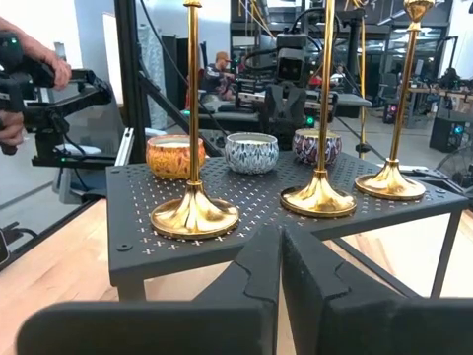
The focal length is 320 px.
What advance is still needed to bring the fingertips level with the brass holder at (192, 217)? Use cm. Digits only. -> 10.7
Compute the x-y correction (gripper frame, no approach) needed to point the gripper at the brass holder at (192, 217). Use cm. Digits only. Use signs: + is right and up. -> [-5.2, -4.8]
